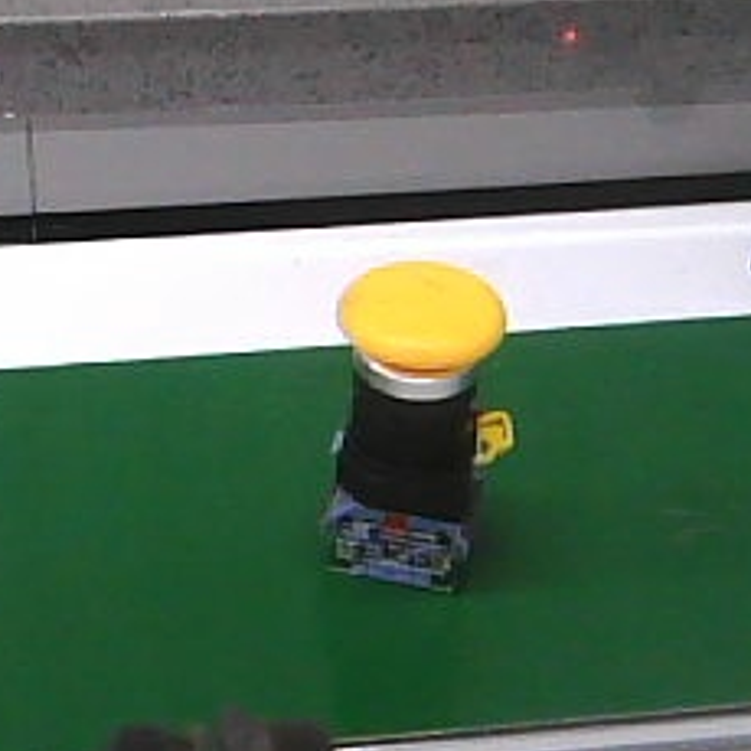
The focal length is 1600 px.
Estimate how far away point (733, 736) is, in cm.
36.6
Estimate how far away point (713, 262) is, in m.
0.630
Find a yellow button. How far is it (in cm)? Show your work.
Location: (426, 321)
Edge pixels: (341, 318), (504, 318)
Apparent size = 504 − 341 = 163 px
True size ≈ 3.6 cm
Distance = focal length × true size / apparent size = 1600 × 3.6 / 163 = 35.3 cm
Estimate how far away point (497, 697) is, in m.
0.365
